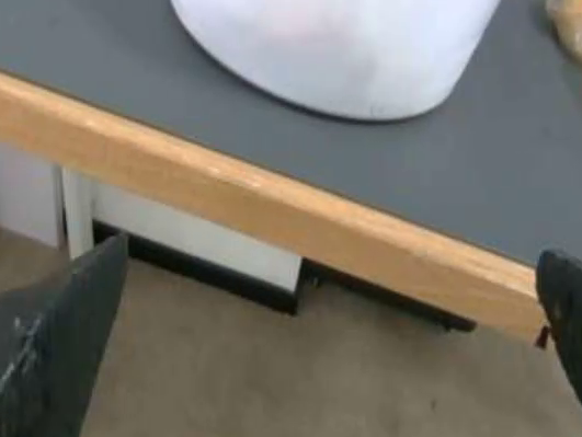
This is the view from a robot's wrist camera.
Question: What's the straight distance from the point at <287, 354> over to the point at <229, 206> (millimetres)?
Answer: 919 mm.

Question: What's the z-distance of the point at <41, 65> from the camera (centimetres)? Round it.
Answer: 26 cm.

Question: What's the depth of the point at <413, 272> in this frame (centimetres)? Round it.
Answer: 25 cm.

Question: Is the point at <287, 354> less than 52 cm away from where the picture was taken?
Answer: No.

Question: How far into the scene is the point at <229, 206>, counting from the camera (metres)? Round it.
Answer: 0.25 m.

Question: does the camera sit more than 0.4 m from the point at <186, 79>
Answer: No.

